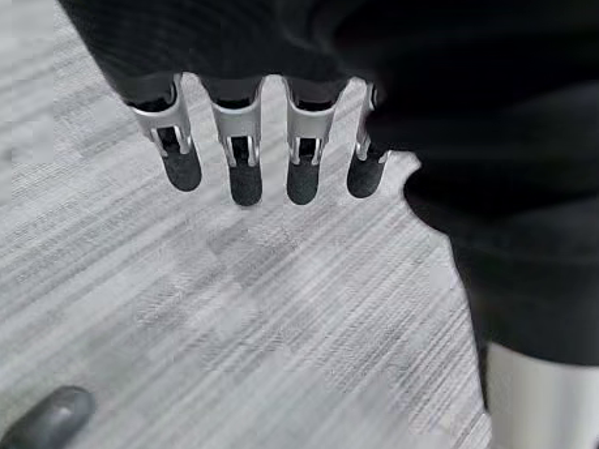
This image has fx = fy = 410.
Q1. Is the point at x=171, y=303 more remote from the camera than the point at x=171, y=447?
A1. yep

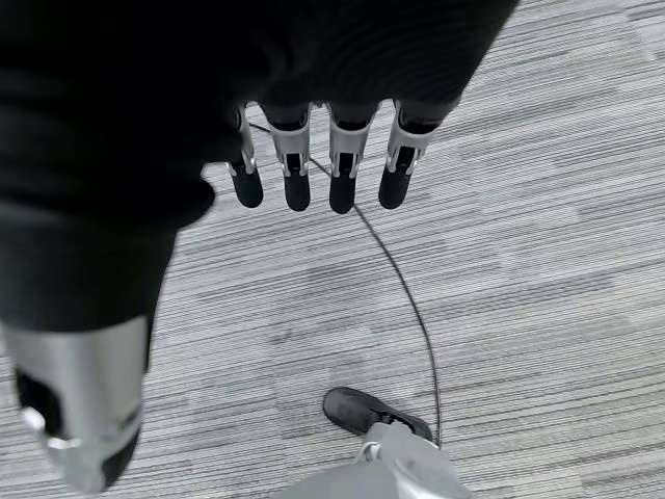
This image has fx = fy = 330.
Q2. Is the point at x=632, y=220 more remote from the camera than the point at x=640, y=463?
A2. yep

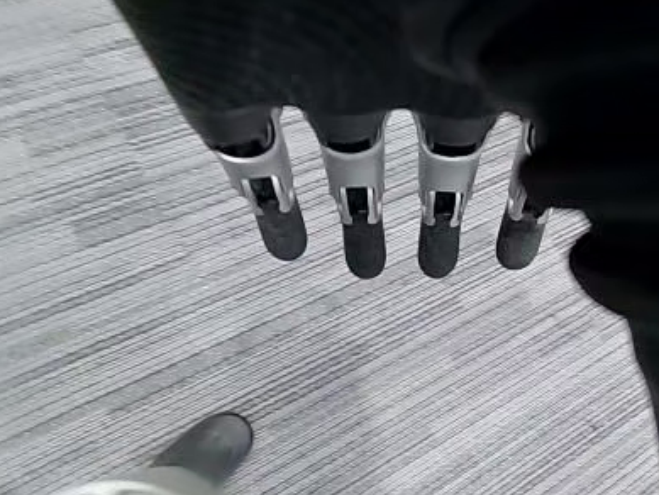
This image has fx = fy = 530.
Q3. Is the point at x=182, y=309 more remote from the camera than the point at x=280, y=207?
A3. yep

